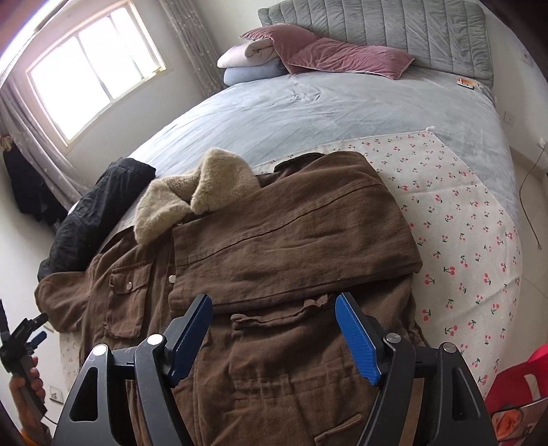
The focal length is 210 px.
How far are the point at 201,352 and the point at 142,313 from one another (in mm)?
131

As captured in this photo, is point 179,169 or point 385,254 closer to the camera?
point 385,254

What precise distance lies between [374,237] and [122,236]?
50.7 centimetres

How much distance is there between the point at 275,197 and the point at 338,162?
0.108 m

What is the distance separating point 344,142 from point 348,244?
0.290 metres

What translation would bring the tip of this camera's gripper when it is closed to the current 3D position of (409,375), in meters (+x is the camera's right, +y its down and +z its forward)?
(0.046, 0.011, -0.077)

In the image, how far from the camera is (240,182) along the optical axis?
352 millimetres

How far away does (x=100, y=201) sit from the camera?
20.87 inches

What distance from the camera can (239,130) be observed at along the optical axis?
61.8 centimetres

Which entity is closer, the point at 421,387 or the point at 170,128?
the point at 421,387

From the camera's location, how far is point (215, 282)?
27.0 centimetres

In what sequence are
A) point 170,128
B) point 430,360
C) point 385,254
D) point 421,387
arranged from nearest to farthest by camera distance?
point 430,360 < point 421,387 < point 385,254 < point 170,128

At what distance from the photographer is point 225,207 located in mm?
345

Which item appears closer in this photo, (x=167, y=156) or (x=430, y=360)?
(x=430, y=360)

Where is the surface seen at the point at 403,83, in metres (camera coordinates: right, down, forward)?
(0.549, -0.667, 0.589)

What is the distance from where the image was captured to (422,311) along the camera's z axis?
0.621 ft

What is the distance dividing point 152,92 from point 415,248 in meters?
2.542

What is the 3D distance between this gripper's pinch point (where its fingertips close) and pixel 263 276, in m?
0.119

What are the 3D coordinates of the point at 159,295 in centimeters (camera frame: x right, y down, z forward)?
(-17.9, 8.5, 28.4)

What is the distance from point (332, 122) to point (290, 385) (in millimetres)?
563

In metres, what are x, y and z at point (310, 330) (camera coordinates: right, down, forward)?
(0.035, 0.089, 0.192)

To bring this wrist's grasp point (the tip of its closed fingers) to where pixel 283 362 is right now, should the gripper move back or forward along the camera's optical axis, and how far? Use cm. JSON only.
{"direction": "forward", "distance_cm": 5.1}

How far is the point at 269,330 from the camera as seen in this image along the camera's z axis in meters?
0.211

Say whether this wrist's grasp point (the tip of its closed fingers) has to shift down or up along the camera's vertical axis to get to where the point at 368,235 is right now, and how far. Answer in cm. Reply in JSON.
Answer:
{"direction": "up", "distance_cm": 4.1}

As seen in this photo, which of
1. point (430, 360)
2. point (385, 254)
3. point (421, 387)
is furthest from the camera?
point (385, 254)

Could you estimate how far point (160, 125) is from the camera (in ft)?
5.869

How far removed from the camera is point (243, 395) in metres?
0.170
